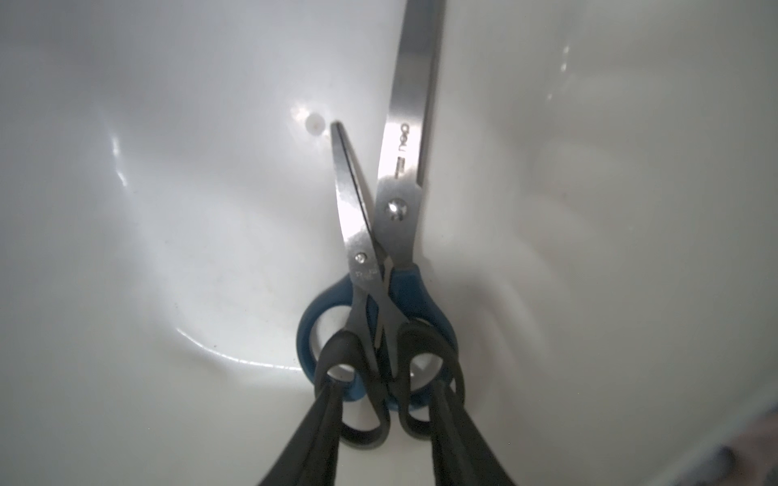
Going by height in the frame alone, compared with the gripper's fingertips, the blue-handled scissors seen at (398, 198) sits higher.
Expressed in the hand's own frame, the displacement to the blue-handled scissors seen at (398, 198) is 0.4 centimeters right, 6.0 centimeters up and 2.3 centimeters forward.
